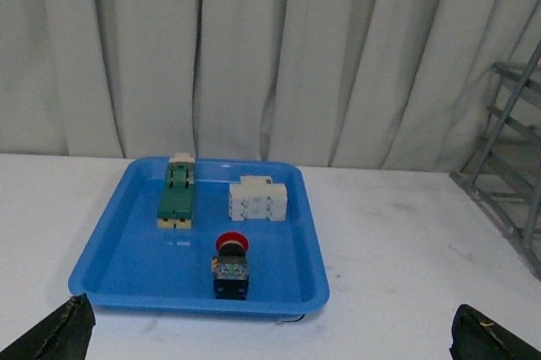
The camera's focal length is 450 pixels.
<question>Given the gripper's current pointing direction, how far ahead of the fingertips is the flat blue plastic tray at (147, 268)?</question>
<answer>329 mm.</answer>
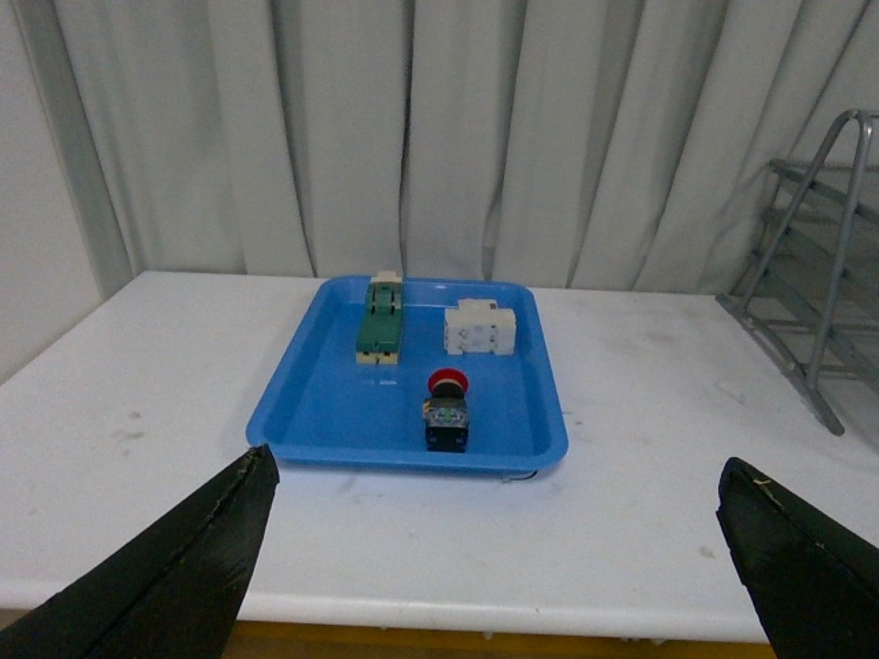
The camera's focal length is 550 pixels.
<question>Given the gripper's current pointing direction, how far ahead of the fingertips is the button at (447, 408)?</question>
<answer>295 mm.</answer>
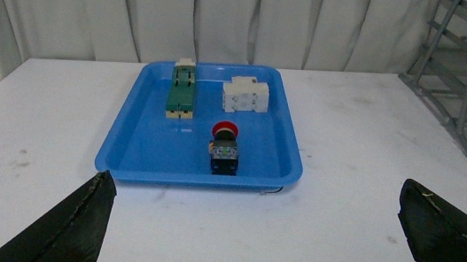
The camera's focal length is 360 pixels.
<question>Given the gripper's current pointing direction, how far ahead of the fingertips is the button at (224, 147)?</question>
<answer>296 mm.</answer>
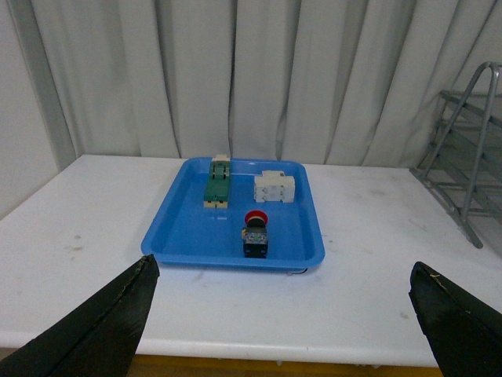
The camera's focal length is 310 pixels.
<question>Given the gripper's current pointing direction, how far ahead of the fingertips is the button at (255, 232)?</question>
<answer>297 mm.</answer>
